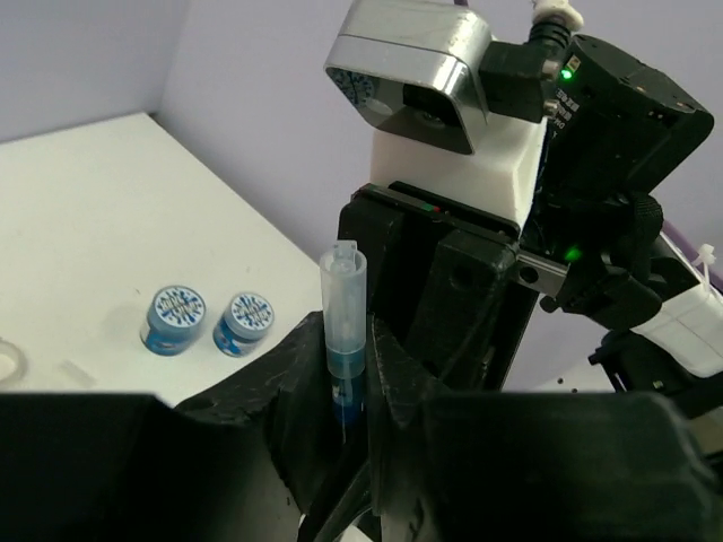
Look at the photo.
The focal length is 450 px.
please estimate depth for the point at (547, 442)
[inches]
Roughly 1.2 inches.

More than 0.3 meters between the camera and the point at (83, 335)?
yep

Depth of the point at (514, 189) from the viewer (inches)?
It's about 5.5 inches away.

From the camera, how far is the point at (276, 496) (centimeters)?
About 6.8 centimeters.

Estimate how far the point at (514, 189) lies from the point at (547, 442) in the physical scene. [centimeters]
That's roughly 12.1 centimeters.

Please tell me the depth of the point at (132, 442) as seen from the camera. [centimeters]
About 3.2 centimeters from the camera.

